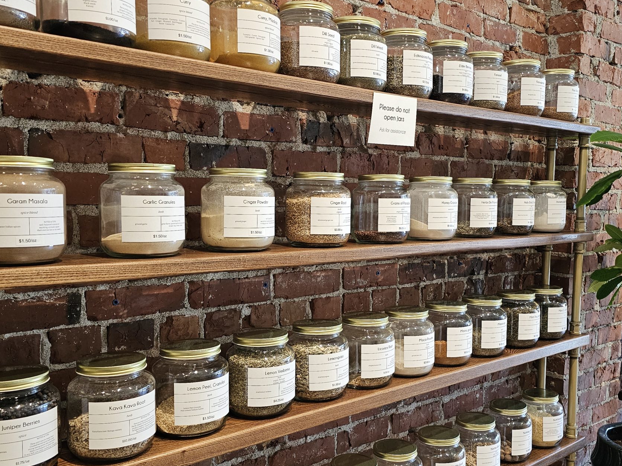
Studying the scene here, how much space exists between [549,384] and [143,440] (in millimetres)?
1612

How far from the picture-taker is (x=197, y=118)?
4.44ft

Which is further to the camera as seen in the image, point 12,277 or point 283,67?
point 283,67

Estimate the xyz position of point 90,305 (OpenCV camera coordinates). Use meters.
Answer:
(-0.45, 0.15, 1.23)

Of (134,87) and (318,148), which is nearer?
(134,87)

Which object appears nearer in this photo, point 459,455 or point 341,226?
point 341,226

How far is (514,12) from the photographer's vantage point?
6.68ft

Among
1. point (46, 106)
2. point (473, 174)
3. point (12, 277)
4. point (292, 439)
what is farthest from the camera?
point (473, 174)

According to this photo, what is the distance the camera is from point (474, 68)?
1.55 m

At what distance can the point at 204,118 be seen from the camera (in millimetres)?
1364

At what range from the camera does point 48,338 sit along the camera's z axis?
1.18 meters

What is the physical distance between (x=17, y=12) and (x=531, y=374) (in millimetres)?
2001

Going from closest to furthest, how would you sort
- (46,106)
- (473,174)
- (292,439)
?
(46,106), (292,439), (473,174)

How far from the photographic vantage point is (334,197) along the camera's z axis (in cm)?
127

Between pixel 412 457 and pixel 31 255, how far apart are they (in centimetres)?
106

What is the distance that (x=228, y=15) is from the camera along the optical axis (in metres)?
1.14

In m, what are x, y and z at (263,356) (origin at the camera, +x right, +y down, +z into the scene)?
(-0.10, 0.26, 1.22)

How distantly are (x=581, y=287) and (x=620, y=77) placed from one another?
0.89 m

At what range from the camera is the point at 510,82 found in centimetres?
170

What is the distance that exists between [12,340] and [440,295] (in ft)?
4.08

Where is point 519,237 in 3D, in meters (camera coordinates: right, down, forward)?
(0.60, 0.01, 1.64)

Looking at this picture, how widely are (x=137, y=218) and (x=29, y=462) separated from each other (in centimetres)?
42

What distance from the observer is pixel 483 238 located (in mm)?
1597
